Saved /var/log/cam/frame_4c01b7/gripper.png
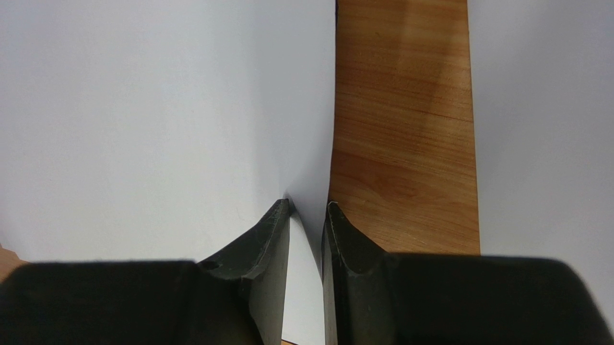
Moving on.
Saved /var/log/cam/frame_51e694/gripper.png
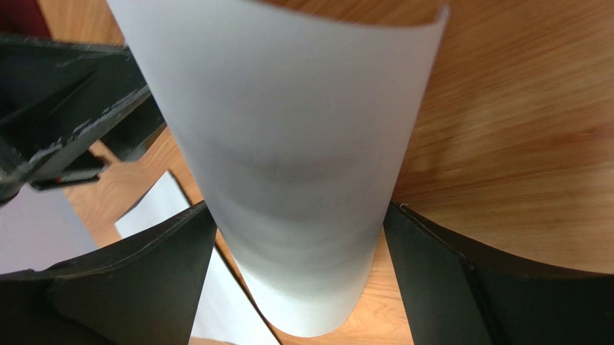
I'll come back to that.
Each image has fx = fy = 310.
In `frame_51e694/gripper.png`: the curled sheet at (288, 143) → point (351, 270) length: 9 centimeters
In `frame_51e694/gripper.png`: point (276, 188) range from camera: 10 centimeters
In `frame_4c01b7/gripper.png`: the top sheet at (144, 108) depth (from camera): 16 centimeters
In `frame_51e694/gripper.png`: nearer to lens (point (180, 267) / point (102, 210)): point (180, 267)
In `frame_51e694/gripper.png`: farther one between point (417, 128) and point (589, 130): point (417, 128)
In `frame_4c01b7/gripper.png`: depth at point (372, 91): 12 centimeters
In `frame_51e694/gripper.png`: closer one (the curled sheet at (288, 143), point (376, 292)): the curled sheet at (288, 143)
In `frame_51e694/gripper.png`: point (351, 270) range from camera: 15 centimeters
